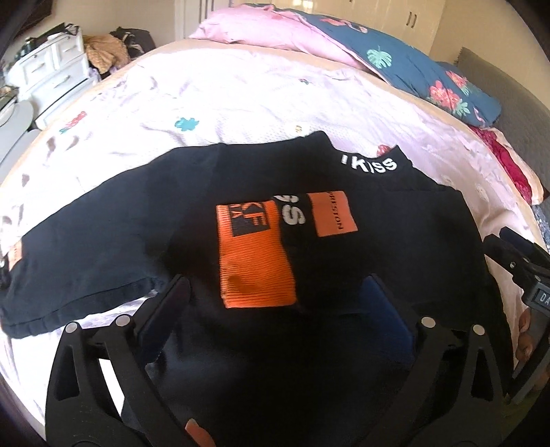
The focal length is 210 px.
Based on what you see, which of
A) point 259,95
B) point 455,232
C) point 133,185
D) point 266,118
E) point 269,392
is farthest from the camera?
point 259,95

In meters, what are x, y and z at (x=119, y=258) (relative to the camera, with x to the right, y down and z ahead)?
(-0.115, 0.029, 0.124)

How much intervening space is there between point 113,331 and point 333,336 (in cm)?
13.4

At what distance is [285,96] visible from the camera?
34.3 centimetres

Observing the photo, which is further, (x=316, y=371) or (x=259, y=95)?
(x=259, y=95)

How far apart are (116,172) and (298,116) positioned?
0.272 metres

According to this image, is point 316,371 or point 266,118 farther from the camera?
point 266,118

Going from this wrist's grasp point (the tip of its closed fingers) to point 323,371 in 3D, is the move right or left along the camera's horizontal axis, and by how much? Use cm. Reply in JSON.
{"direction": "right", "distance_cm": 3.3}

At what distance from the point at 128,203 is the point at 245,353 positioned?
0.516ft

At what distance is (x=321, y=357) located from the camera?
0.119 m

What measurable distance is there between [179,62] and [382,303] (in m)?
0.593

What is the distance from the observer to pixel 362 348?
12.5cm

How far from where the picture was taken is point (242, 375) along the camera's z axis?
0.341 ft

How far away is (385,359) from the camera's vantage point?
119 millimetres

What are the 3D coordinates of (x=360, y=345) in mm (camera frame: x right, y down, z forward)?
(63, 93, 126)

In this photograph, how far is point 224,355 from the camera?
11.0cm

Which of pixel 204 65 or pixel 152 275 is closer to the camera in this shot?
pixel 152 275

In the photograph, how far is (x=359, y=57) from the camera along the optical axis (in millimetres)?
680

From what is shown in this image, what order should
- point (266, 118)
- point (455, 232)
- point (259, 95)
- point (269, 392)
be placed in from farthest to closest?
point (259, 95) → point (266, 118) → point (455, 232) → point (269, 392)

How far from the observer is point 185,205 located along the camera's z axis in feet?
0.554

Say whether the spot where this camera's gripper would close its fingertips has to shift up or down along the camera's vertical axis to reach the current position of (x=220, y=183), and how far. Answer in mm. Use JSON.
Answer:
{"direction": "up", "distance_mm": 68}

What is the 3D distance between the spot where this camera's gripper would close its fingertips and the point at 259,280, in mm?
21

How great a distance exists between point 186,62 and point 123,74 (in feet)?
0.872

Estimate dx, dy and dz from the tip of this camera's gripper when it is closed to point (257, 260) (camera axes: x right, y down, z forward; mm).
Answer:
(-12, -4, 25)

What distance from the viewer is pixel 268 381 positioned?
104 mm

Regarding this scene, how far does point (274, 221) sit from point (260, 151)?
0.092m

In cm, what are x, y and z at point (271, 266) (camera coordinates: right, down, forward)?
(-0.3, 3.5, 15.4)
